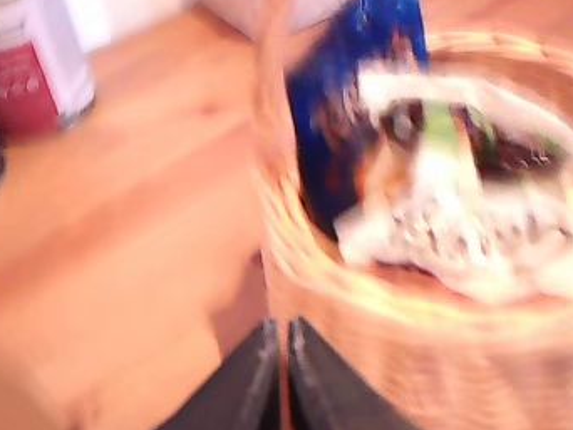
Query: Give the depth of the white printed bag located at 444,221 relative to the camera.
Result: 12.0 inches
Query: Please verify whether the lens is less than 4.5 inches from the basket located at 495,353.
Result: no
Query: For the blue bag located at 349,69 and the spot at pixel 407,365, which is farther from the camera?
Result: the blue bag located at 349,69
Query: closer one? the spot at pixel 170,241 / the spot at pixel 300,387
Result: the spot at pixel 300,387
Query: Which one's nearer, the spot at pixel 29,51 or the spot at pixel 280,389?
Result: the spot at pixel 280,389
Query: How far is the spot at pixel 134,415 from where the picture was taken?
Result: 15.3 inches
